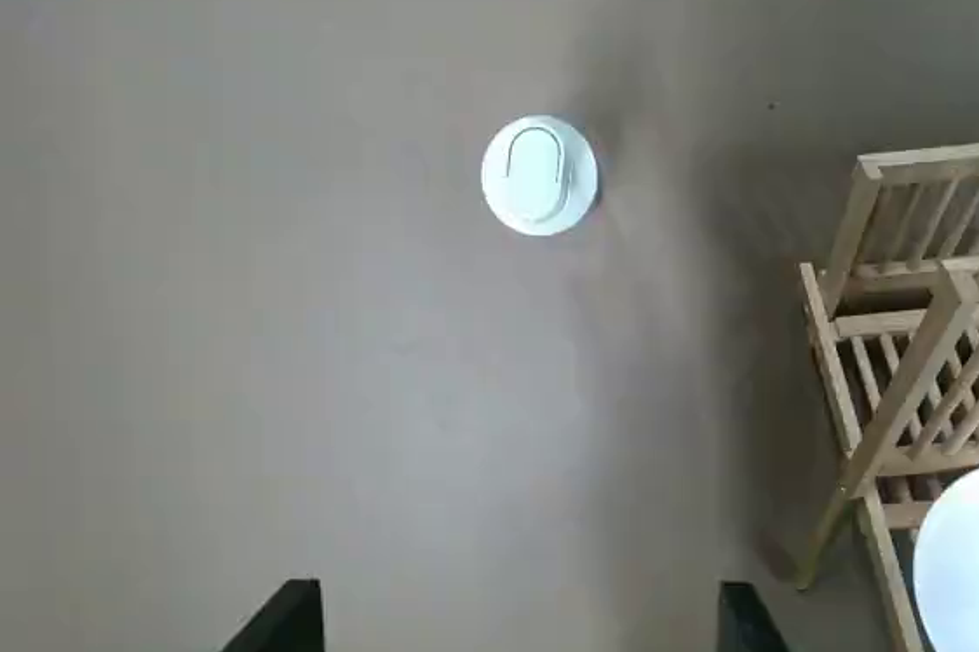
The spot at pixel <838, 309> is 0.8 inches above the work surface.
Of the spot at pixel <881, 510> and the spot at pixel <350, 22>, the spot at pixel <350, 22> is lower.
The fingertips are 17.5 inches off the work surface.
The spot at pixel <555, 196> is 9.8 inches above the work surface.
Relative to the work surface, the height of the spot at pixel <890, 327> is 1.6 inches.
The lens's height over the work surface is 23.1 inches.
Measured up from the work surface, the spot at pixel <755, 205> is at 0.0 inches.
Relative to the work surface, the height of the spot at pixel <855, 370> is 1.4 inches.
